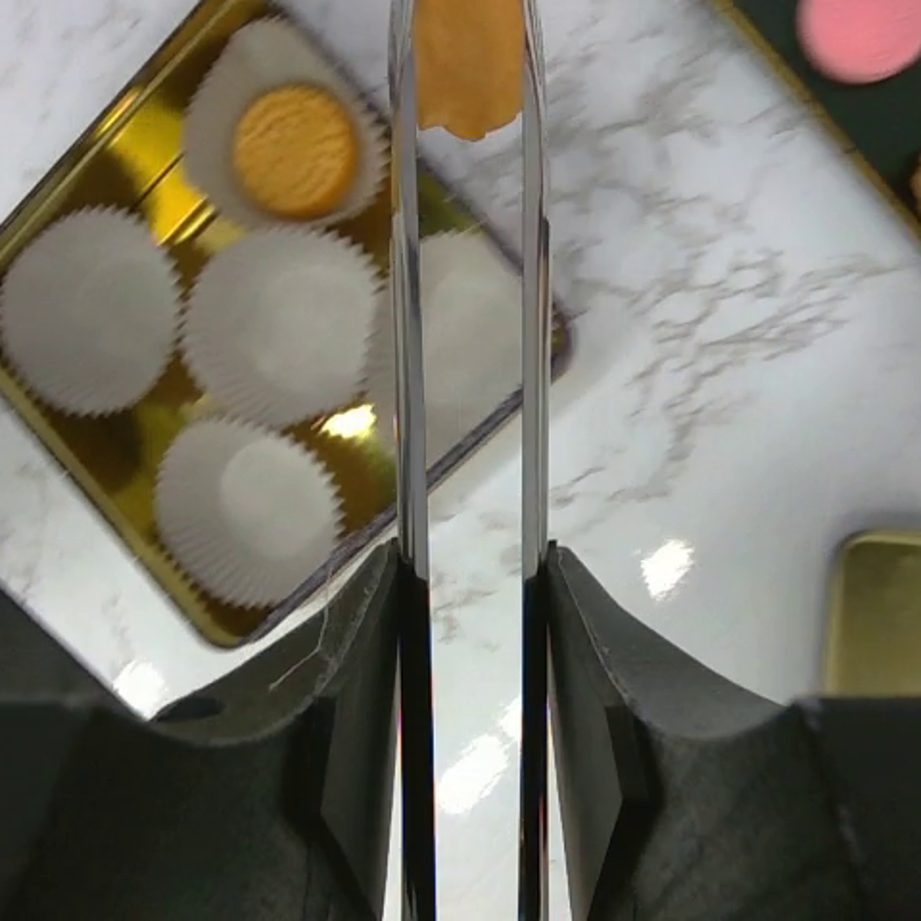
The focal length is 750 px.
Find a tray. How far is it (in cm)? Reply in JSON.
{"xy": [123, 164], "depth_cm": 27.2}
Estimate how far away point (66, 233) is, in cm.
27.9
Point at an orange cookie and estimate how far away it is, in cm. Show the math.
Pixel: (292, 144)
Edges: (235, 163), (356, 143)
Size in the image = √((356 − 235)² + (163 − 143)²) = 123 px
True size ≈ 4.9 cm
Depth = focal length × true size / size in the image = 750 × 4.9 / 123 = 29.9 cm
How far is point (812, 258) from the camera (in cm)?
27.6
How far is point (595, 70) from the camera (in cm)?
28.1
